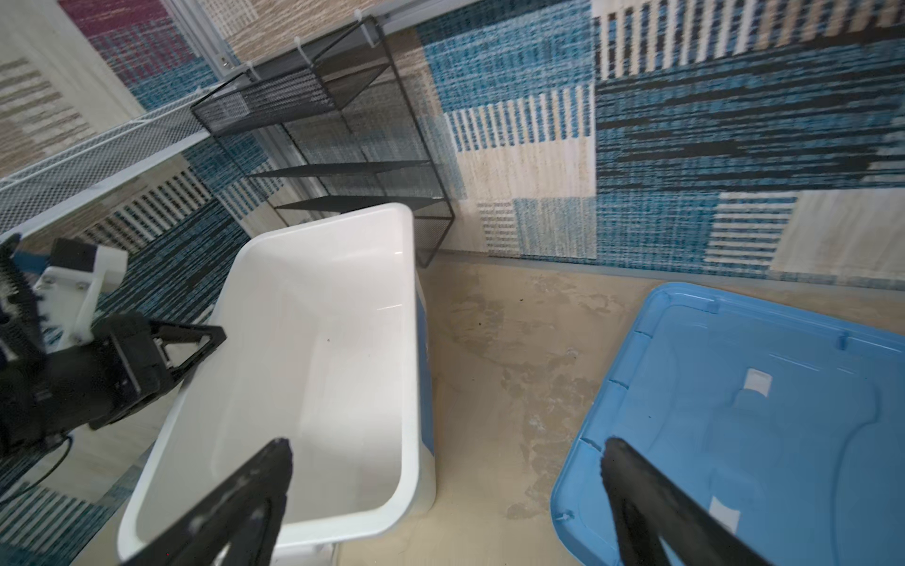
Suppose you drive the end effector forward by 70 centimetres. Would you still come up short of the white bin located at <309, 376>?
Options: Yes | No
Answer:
No
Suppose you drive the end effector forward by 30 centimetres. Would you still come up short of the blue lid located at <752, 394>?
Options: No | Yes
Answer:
No
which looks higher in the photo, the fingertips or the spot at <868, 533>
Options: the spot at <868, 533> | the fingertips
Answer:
the fingertips
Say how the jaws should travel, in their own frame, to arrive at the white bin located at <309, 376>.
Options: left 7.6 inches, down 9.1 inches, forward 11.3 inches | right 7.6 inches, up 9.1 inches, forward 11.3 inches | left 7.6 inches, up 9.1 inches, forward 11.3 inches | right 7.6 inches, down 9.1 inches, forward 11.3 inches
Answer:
left 7.6 inches, down 9.1 inches, forward 11.3 inches
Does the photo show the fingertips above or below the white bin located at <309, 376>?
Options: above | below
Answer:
below
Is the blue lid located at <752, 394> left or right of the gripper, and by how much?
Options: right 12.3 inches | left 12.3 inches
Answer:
right 12.3 inches
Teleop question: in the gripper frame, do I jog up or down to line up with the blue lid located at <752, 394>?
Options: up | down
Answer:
down
